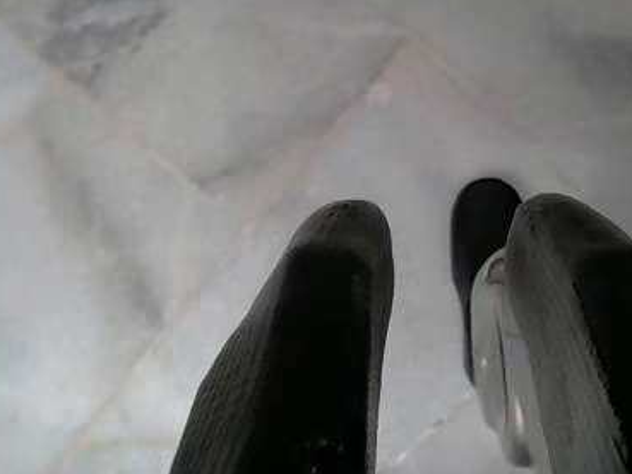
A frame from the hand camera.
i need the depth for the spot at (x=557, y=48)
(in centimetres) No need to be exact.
61 cm.
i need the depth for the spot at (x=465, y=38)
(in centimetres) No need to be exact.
62 cm.
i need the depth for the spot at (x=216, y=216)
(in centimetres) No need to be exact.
68 cm.
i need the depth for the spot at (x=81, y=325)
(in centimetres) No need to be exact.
72 cm.
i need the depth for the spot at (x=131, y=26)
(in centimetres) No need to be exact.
68 cm.
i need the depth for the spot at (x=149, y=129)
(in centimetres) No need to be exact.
69 cm.
